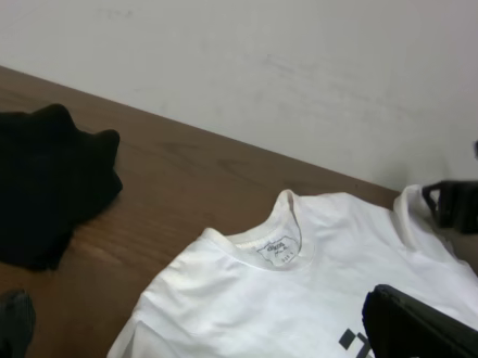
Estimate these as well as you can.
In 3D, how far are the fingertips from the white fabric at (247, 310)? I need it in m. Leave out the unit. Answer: 0.228
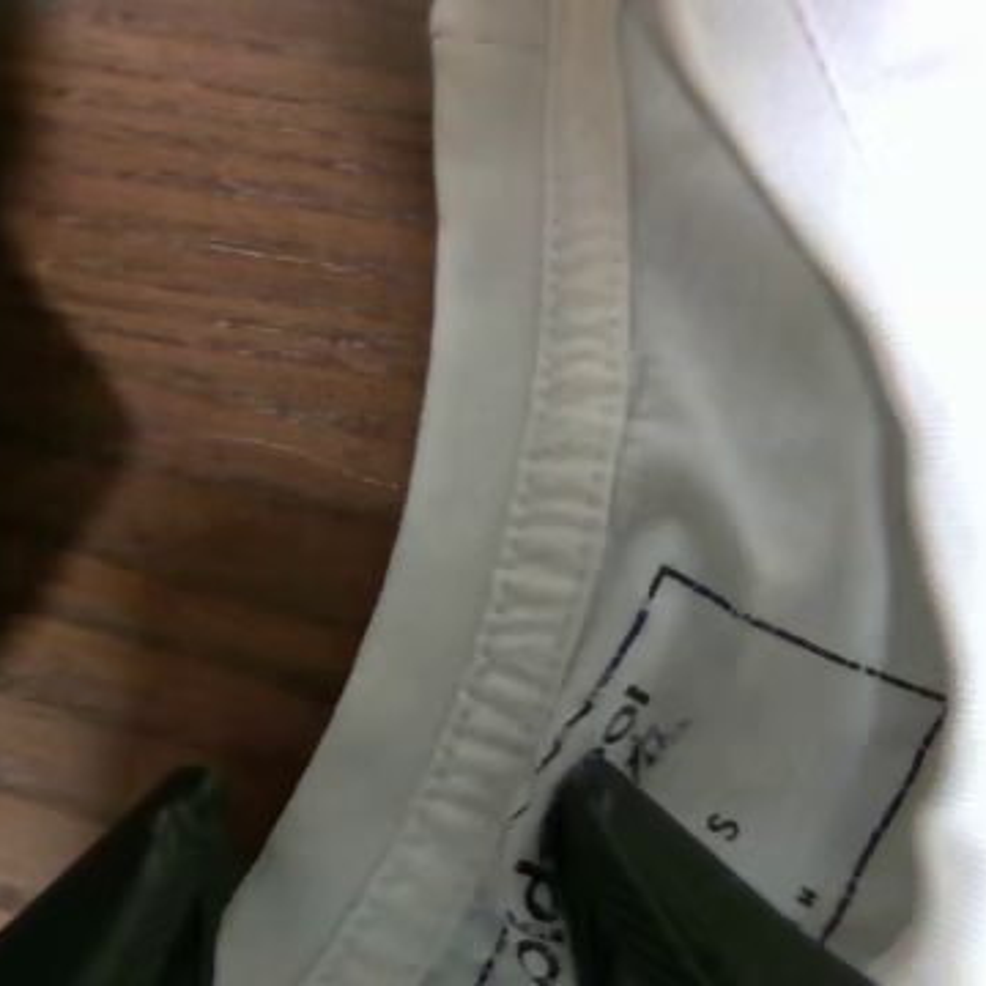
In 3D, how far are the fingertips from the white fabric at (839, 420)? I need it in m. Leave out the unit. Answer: 0.066
